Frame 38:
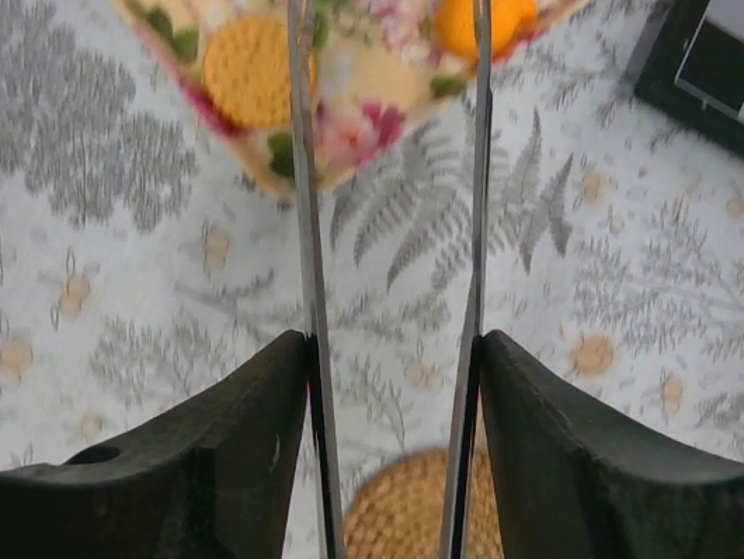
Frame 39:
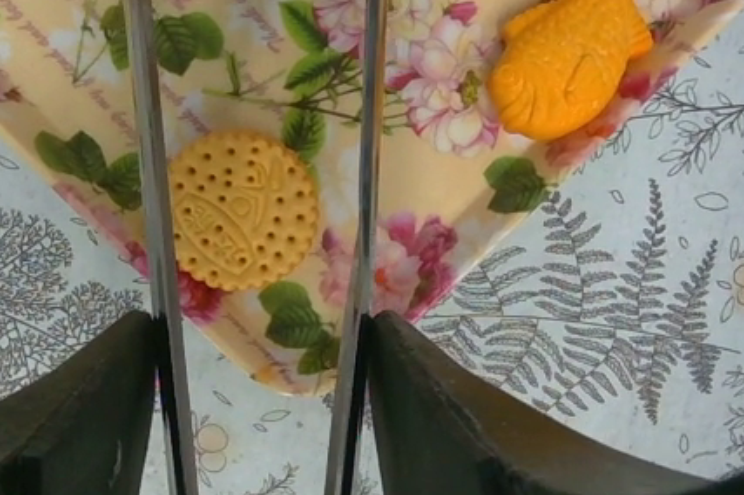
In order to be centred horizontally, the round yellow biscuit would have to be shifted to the right.
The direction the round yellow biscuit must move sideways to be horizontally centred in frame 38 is right.
